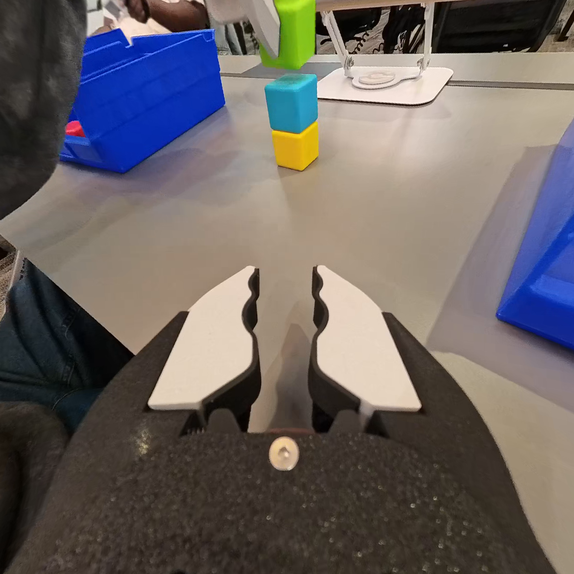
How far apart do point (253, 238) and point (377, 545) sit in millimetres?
225

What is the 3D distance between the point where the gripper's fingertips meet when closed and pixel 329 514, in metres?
0.113

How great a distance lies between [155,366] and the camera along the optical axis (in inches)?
2.81

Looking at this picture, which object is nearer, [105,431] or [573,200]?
[105,431]

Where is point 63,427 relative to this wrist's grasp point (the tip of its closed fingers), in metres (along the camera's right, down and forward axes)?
(-0.220, 0.148, 0.094)

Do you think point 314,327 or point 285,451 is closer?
point 285,451

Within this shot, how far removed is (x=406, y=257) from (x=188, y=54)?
45.7 cm

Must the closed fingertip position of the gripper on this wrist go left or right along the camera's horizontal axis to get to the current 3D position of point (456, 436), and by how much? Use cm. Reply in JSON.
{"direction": "right", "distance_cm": 4.0}

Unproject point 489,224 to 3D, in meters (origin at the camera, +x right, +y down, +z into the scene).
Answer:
(0.176, -0.054, 0.210)

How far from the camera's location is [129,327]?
195 mm

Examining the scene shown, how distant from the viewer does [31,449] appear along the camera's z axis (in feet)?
0.709

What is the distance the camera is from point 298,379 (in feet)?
0.507

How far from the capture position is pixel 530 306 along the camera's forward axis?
130 millimetres

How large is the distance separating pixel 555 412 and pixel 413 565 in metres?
0.154

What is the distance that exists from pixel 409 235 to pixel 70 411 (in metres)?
0.386

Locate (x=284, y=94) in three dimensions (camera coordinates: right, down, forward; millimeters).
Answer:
(-2, -194, 242)

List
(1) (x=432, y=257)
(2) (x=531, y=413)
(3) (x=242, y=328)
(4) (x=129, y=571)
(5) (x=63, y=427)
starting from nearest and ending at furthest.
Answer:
(4) (x=129, y=571), (3) (x=242, y=328), (2) (x=531, y=413), (1) (x=432, y=257), (5) (x=63, y=427)

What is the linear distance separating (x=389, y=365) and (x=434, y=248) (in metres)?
0.169

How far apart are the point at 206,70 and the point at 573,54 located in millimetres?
620

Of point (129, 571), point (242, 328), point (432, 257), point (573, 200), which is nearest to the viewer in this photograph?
point (129, 571)

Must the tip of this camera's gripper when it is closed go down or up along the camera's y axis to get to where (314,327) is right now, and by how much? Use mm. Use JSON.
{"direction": "down", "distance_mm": 39}

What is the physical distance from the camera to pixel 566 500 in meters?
0.108

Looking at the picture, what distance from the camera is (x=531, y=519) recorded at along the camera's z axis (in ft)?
0.348

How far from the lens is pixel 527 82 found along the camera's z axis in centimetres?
36.5

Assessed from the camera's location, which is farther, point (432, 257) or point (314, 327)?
point (432, 257)

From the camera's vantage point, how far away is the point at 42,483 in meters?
0.199

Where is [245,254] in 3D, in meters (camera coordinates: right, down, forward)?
(-0.039, -0.031, 0.227)
